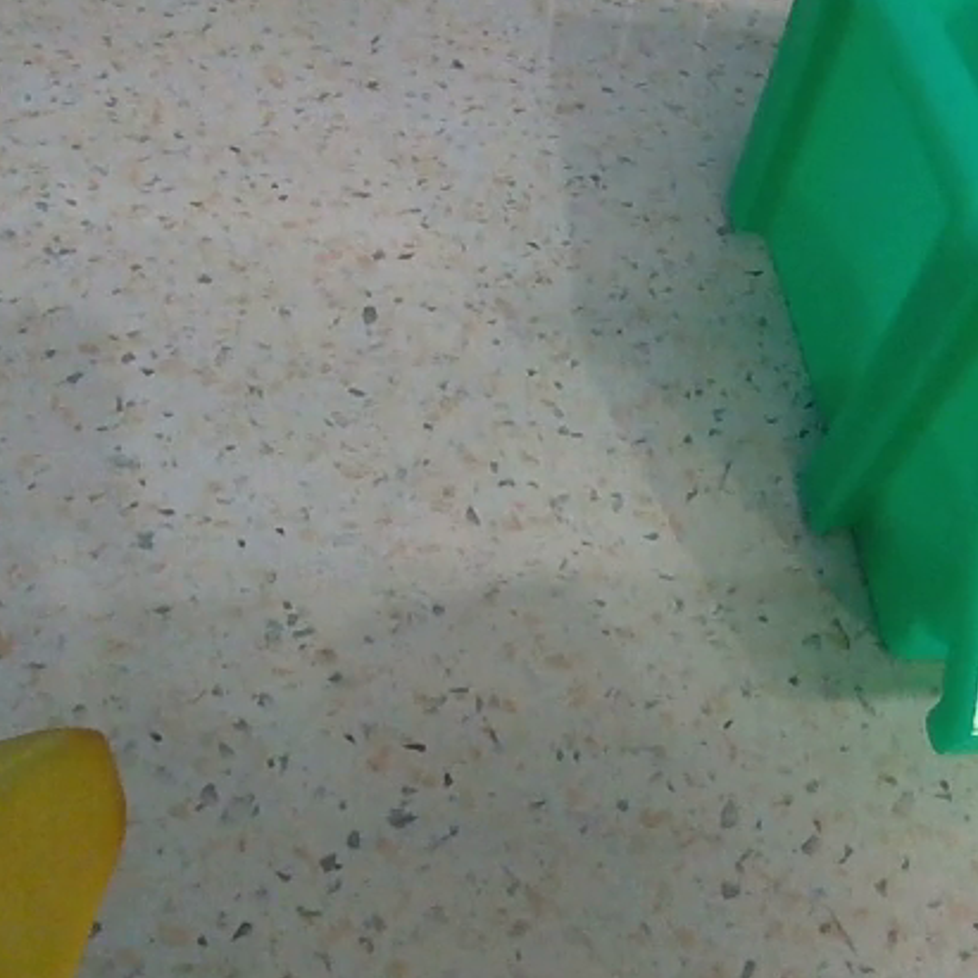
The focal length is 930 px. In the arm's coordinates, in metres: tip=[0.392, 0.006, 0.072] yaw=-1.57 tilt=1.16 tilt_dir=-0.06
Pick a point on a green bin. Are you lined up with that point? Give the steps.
Green bin: at (919, 355)
Spot straight below the gripper: (520, 922)
Gap right in the image ~ 0.055 m
Gap up in the image ~ 0.072 m
Image right, in the arm's axes = (cos(yaw), sin(yaw)) = (cos(-1.57), sin(-1.57)) = (0.001, -1.000)
Image up, in the arm's axes = (-sin(yaw), cos(yaw)) = (1.000, 0.001)
Move = gap right * image right + gap up * image up = 0.055 * (0.001, -1.000) + 0.072 * (1.000, 0.001) = (0.072, -0.055) m
New position = tip + move = (0.392, 0.006) + (0.072, -0.055) = (0.464, -0.049) m
Distance to move = sqrt(0.072**2 + (-0.055)**2) = 0.091 m
Lined up (within 0.02 m)? 0.091 >= 0.02, so no
